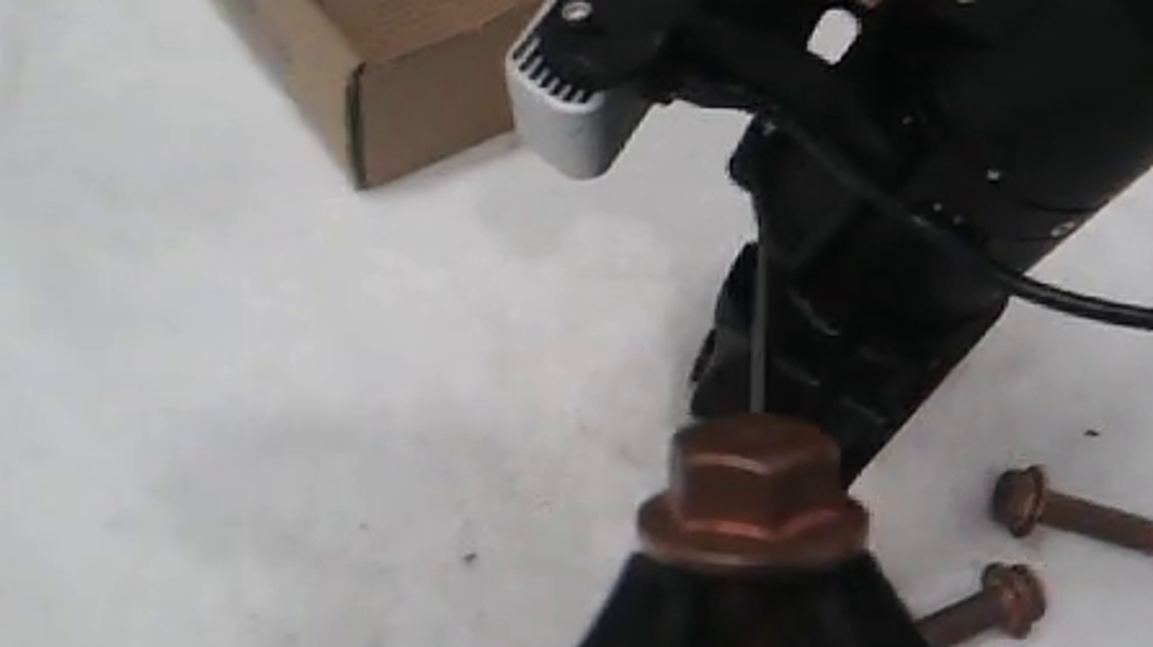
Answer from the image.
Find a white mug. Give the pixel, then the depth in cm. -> I'd need a view that shows the white mug, and this one doesn't.
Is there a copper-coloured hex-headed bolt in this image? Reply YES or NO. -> YES
